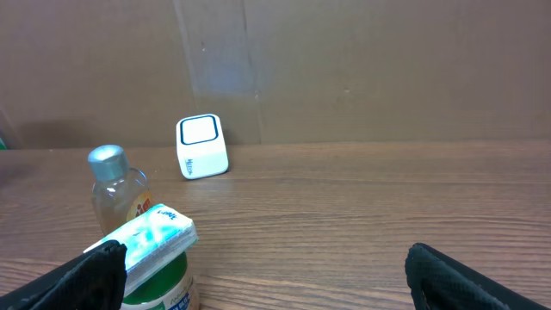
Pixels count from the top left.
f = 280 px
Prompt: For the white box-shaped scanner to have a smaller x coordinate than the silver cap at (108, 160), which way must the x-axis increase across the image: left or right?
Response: Left

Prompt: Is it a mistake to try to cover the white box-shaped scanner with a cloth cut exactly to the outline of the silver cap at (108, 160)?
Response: Yes

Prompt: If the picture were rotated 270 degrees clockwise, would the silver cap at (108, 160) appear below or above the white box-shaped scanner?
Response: Below

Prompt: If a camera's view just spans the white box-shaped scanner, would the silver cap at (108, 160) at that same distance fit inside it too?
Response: Yes

